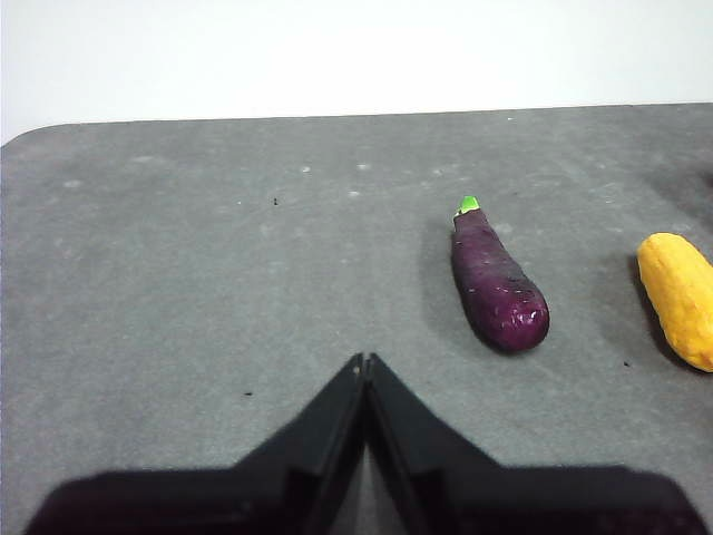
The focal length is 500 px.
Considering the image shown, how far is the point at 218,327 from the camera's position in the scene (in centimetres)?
32.6

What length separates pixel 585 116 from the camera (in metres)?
0.712

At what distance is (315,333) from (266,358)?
36 millimetres

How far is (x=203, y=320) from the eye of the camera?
0.331 metres

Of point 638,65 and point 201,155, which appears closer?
point 201,155

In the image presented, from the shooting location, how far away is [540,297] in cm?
29.8

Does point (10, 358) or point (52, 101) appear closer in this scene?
point (10, 358)

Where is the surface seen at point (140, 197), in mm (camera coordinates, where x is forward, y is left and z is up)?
(495, 218, 69)

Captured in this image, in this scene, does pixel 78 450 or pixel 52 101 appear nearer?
pixel 78 450

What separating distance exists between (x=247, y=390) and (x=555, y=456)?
16.1cm

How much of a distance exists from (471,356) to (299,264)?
154 mm

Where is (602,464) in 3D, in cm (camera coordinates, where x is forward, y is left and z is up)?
(24.0, -11.2, -9.3)

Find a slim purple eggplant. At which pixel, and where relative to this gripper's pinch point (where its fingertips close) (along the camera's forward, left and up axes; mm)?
[498,284], offset (172, -80, 17)

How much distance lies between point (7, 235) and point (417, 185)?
371 millimetres

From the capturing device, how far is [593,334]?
321 millimetres

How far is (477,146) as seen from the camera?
614 millimetres

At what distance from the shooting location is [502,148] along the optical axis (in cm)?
60.6

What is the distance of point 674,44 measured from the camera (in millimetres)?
727
